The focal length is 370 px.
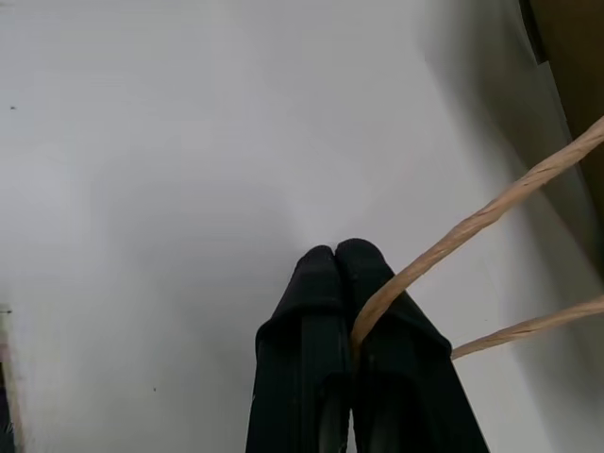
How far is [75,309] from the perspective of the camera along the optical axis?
0.09 meters

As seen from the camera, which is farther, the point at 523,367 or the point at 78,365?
the point at 523,367

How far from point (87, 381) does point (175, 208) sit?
4.9 centimetres

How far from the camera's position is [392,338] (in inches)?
2.36

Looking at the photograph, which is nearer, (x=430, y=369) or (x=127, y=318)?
(x=430, y=369)

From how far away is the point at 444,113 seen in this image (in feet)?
0.52

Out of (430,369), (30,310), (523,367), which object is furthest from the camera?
(523,367)

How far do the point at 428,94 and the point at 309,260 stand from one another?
110 millimetres

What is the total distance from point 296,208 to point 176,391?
0.06m

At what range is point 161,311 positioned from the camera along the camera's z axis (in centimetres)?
9.8

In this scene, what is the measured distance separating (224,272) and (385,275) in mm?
50

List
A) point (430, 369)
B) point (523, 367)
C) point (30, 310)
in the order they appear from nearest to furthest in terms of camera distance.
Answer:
point (430, 369)
point (30, 310)
point (523, 367)

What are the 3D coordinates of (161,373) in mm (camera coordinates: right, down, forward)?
(-35, 37, 94)

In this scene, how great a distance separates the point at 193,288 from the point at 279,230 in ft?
0.10

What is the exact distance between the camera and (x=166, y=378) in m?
0.09

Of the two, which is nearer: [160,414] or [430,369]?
[430,369]

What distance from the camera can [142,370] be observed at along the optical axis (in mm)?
93

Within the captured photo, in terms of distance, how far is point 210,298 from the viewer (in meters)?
0.10

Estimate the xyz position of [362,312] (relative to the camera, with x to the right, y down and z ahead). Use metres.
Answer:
(0.011, 0.015, 0.063)

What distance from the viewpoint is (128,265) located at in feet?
0.32

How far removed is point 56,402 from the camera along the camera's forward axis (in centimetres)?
8.7

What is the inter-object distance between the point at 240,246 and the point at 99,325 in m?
0.04

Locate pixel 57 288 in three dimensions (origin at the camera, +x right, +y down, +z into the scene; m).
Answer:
(-0.060, 0.015, 0.092)
